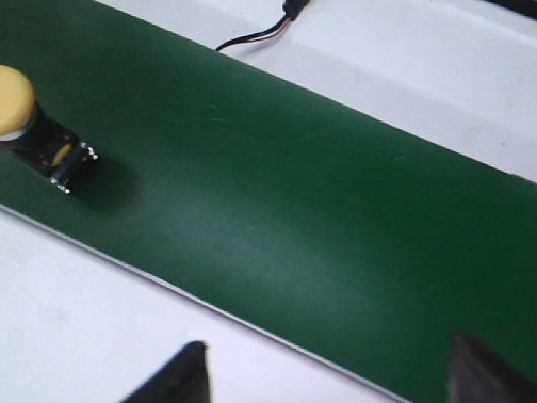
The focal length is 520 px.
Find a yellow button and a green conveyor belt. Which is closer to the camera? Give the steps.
Yellow button: pixel (11, 89), depth ≈ 24.5 cm
Green conveyor belt: pixel (363, 241), depth ≈ 30.5 cm
Depths: 24.5 < 30.5
Answer: yellow button
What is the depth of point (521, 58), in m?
0.42
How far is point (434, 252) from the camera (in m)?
0.30
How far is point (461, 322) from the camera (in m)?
0.29
